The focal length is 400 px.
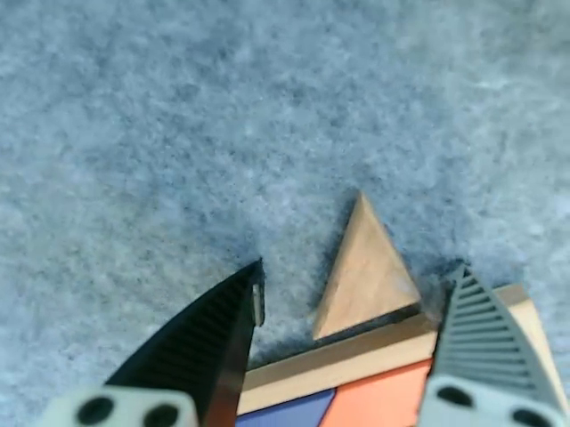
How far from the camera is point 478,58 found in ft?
0.290

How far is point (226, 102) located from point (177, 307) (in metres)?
0.069

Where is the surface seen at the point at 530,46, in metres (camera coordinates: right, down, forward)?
(0.053, -0.036, 0.087)

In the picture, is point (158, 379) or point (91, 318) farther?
point (91, 318)

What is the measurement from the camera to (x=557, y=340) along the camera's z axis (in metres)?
0.124

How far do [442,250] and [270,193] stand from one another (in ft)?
0.165

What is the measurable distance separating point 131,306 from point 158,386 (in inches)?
2.22

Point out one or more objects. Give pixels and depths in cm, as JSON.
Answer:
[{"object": "tray", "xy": [356, 358], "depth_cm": 12.3}, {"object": "wooden triangle", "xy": [367, 276], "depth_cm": 11.3}]

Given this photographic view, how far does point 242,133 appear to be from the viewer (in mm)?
100

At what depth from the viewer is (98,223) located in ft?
0.382

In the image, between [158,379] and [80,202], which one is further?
[80,202]

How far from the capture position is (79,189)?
0.112 m

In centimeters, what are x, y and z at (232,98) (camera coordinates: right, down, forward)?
(-1.2, -2.8, 9.6)

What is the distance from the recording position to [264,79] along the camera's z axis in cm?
9.4

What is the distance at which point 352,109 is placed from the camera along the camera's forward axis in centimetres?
9.6

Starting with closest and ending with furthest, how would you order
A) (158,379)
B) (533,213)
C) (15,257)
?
(158,379), (533,213), (15,257)

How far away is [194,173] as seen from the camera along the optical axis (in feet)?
0.350

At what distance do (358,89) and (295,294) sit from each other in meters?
0.063
